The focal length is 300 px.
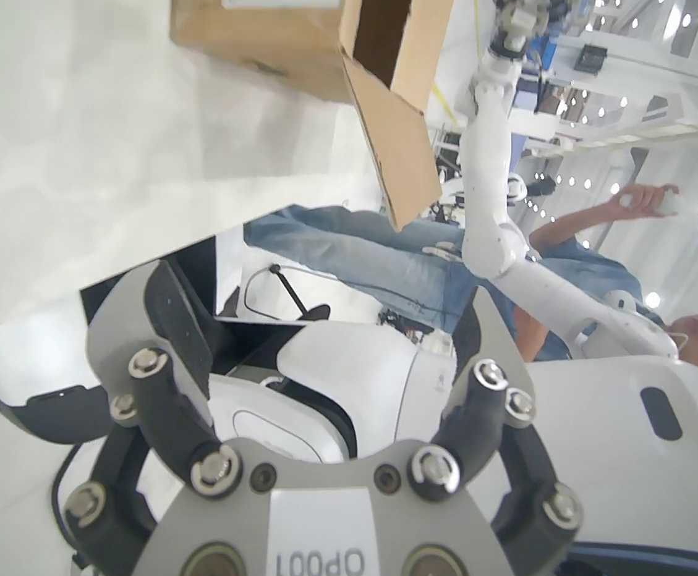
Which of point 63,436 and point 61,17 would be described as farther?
point 63,436

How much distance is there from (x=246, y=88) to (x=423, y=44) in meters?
0.234

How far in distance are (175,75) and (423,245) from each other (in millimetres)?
877

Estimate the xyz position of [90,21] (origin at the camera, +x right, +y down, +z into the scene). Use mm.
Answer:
(-180, -185, 167)

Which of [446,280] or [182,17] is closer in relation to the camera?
[182,17]

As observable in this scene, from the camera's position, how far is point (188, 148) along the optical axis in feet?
0.928

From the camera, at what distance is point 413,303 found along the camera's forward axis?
3.307 ft

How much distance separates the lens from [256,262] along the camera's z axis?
1.511 meters

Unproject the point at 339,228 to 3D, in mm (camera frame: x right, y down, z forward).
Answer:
(-39, -232, 1139)

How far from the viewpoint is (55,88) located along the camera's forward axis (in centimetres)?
16.7

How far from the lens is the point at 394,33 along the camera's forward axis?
14.20 inches

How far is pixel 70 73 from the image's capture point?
171 millimetres

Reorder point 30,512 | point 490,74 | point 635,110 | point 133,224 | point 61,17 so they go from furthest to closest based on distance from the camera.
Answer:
point 635,110, point 30,512, point 490,74, point 133,224, point 61,17

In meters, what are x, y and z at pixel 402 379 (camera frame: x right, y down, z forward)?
(0.072, 0.123, 0.409)

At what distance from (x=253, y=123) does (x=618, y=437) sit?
0.539 meters

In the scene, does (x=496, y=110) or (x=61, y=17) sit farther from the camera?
(x=496, y=110)

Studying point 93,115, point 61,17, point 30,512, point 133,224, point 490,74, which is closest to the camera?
point 61,17

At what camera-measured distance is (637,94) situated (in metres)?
5.090

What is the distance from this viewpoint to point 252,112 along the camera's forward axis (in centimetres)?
34.2

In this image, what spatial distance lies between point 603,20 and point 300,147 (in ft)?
26.869

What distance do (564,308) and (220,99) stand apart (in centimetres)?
62.3

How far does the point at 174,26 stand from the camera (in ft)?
0.709
